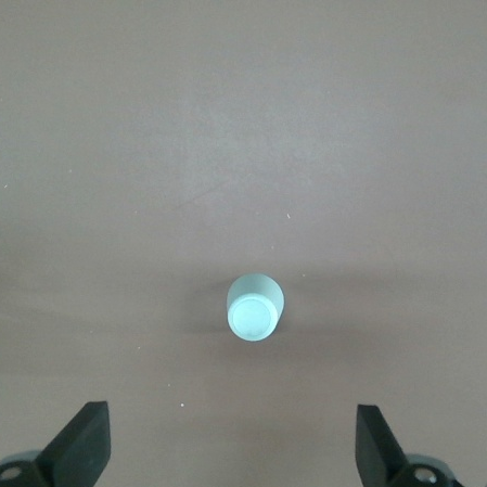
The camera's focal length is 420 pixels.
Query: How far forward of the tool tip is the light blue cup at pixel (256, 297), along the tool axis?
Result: That'd be 0.300 meters.
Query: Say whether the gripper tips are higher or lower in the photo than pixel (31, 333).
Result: The gripper tips are lower in the photo.
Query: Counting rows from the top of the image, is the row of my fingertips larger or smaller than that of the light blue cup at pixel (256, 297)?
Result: The row number is larger for the fingertips.
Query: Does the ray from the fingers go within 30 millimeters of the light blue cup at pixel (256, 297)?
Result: Yes.
